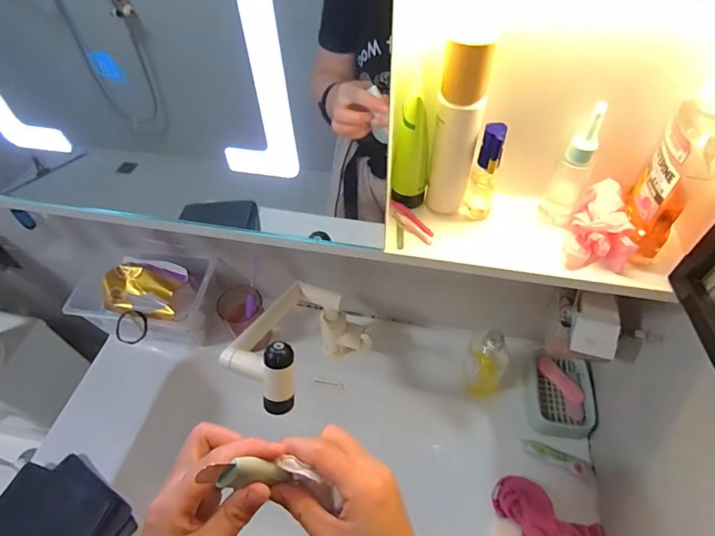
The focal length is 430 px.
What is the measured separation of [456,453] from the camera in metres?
0.671

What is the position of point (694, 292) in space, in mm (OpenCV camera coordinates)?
(289, 21, 371)

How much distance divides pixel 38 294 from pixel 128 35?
5.150 ft

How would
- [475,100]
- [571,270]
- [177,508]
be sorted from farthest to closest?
[571,270], [475,100], [177,508]

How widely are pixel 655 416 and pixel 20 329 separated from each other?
112.3 cm

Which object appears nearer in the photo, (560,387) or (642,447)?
(642,447)

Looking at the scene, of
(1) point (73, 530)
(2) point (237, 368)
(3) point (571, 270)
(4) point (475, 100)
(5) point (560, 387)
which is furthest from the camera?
(5) point (560, 387)

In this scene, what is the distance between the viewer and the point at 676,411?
0.461 metres

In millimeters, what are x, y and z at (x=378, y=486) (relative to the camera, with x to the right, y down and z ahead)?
(13, 140, 277)

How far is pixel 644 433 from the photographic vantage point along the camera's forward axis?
51.4cm

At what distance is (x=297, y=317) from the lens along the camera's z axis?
77.6 centimetres

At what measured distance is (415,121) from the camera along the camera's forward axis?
14.58 inches

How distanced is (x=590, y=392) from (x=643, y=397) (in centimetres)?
12.6

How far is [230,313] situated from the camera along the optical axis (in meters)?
0.715

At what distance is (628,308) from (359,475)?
17.97 inches

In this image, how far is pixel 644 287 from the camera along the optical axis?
15.53 inches

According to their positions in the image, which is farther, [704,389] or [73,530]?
[73,530]

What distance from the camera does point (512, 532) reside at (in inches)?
22.74

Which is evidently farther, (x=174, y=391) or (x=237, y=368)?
(x=174, y=391)

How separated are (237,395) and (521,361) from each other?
0.516 meters

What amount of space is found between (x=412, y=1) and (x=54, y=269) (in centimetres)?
102.2

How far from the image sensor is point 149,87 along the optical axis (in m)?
2.222

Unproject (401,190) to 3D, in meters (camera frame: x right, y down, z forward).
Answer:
(0.047, -0.081, 0.454)
